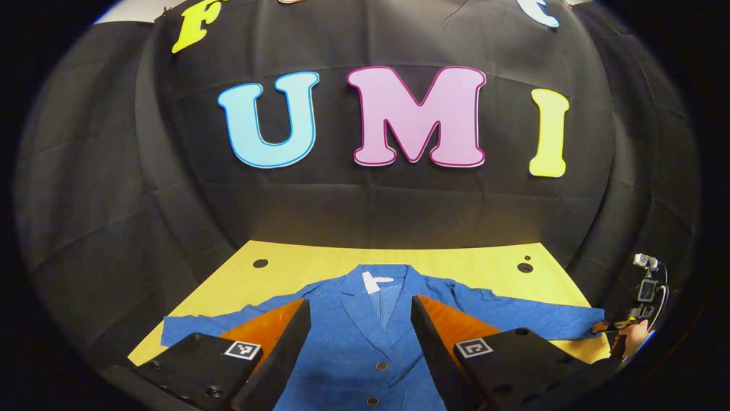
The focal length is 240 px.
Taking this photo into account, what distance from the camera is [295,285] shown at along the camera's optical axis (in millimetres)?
624

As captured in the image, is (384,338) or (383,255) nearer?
(384,338)

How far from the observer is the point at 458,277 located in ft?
2.017

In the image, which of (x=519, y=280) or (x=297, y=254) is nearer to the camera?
(x=519, y=280)

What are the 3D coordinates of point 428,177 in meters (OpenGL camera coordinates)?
(0.179, 0.088, -0.626)

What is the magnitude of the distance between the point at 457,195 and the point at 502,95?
14.03 inches

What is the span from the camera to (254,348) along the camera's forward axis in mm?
74

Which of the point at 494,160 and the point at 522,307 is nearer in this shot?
the point at 522,307

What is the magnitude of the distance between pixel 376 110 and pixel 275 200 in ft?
1.518

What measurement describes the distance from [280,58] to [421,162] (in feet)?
1.751

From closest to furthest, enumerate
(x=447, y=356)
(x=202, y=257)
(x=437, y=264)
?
(x=447, y=356) < (x=437, y=264) < (x=202, y=257)

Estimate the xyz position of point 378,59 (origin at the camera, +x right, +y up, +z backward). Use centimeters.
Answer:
(3.9, 42.6, -48.2)

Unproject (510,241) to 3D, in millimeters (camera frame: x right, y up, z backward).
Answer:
(517, -148, -691)

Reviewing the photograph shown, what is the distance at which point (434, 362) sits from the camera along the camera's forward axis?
0.087 meters

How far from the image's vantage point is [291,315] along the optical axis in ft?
0.410

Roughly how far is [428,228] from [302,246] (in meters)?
0.460

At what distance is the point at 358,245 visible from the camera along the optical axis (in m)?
0.790

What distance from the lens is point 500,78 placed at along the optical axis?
17.48 inches

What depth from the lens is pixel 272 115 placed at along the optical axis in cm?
59.0

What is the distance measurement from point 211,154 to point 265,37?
497 millimetres

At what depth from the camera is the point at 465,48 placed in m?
0.422

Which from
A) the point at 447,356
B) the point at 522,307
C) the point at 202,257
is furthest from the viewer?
the point at 202,257

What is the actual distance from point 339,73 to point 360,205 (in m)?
0.441
